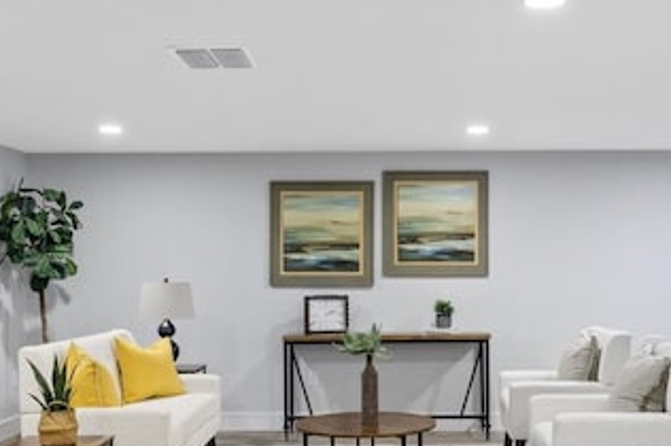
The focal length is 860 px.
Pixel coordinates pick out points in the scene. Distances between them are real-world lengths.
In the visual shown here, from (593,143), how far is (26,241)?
14.4 ft

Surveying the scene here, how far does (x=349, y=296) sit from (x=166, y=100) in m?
2.58

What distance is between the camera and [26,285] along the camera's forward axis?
7149mm

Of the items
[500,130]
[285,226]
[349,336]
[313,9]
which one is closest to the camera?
[313,9]

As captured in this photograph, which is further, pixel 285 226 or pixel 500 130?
pixel 285 226

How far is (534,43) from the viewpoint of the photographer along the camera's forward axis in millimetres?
3771

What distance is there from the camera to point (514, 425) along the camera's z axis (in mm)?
5258

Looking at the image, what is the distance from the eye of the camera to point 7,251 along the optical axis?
21.9 ft

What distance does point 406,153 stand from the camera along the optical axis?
280 inches

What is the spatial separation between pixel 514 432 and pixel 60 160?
4.37 m

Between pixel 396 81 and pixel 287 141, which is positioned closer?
pixel 396 81

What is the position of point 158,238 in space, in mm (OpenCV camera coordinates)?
(-1464, 138, 7206)

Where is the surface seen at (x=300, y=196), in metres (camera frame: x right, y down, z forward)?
(-0.28, -0.21, 7.12)

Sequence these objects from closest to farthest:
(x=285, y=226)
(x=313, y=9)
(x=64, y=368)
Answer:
(x=313, y=9) < (x=64, y=368) < (x=285, y=226)

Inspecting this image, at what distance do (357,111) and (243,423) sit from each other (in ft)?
9.78

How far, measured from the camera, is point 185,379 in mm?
5538

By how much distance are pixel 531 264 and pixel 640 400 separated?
3.03m

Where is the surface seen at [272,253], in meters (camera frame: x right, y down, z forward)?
(-0.51, 0.26, 7.11)

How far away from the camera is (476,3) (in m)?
3.23

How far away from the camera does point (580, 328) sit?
6.91 meters

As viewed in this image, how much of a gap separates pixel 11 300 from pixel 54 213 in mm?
766

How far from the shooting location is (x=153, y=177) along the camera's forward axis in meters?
7.24

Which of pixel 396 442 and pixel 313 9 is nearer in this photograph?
pixel 313 9
